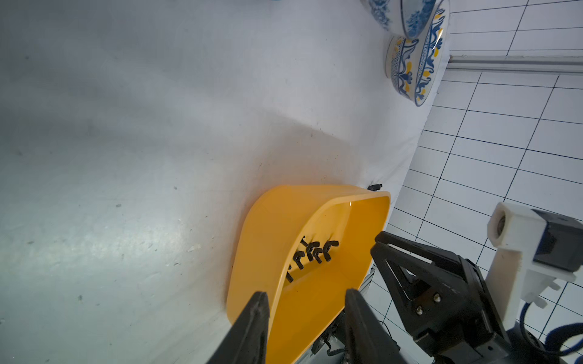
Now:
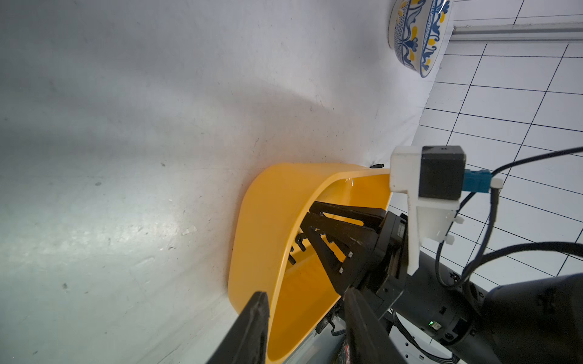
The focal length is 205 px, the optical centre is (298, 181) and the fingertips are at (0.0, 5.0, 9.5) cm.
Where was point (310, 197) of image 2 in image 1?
[310, 218]
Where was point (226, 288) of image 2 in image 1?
[225, 304]
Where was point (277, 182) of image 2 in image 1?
[276, 205]
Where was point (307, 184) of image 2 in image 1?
[307, 206]
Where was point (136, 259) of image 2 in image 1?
[144, 274]
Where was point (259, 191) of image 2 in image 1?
[260, 212]
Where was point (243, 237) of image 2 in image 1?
[244, 255]
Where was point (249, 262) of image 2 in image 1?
[248, 280]
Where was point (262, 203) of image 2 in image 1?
[262, 224]
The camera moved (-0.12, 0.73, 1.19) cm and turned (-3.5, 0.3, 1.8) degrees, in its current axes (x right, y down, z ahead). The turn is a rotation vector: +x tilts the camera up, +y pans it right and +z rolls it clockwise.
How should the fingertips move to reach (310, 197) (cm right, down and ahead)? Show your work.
Match in image 1: (310, 218)
Lens distortion: small, but non-square pixels can throw off triangulation
Estimated depth ~ 12.7 cm
Right of the camera = (x - centre x) * depth / focal length = (310 - 298) * 12.7 / 205 = 0.7 cm
Down from the camera = (y - centre y) * depth / focal length = (197 - 181) * 12.7 / 205 = 1.0 cm
From the fingertips = (right, down, depth) - fingertips = (0.7, 1.0, 12.7) - (0.0, 5.0, 9.5) = (0.7, -4.0, 3.2) cm
Between the fingers? no
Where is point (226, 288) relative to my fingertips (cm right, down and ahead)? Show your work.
Match in image 1: (225, 304)
Lens distortion: small
With the camera's turn undone = (225, 304) rotated by (3.5, -0.3, -1.8) degrees = (230, 290)
Shift in x = 230 - 226 = 4 px, too small to triangulate
Estimated depth ~ 19.5 cm
Right of the camera ~ -6.8 cm
Down from the camera ~ 9.6 cm
From the fingertips = (right, down, depth) - fingertips = (-6.8, 9.6, 19.5) - (0.0, 5.0, 9.5) = (-6.8, 4.6, 10.0) cm
Between the fingers? no
